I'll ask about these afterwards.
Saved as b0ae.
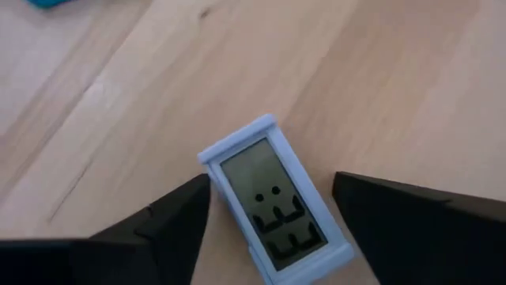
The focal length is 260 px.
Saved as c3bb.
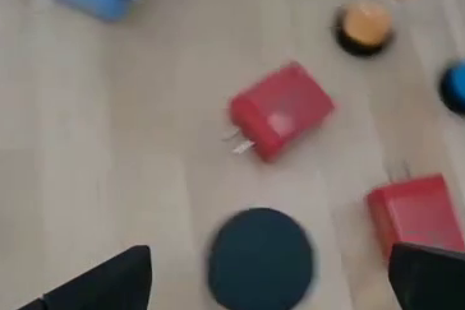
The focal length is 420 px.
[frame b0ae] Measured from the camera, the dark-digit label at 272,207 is 97 millimetres away.
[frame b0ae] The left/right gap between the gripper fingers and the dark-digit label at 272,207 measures 3 millimetres to the left.
